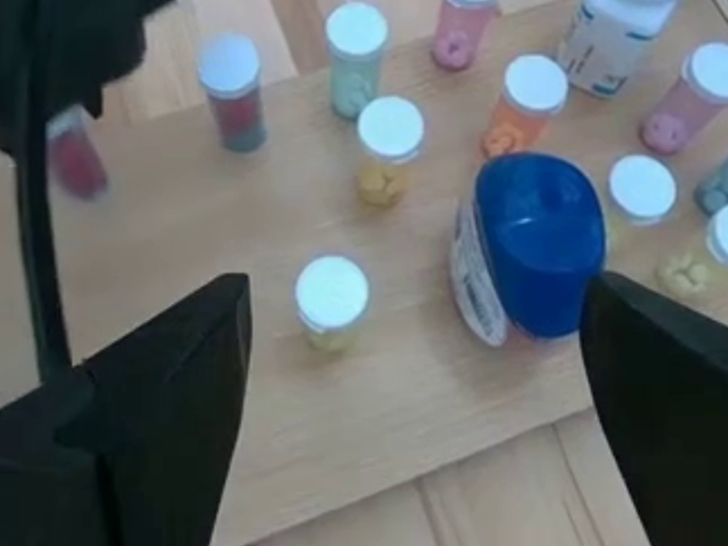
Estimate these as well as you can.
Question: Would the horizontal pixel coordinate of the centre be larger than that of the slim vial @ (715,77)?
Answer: no

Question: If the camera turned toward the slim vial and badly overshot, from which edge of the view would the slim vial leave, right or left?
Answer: left

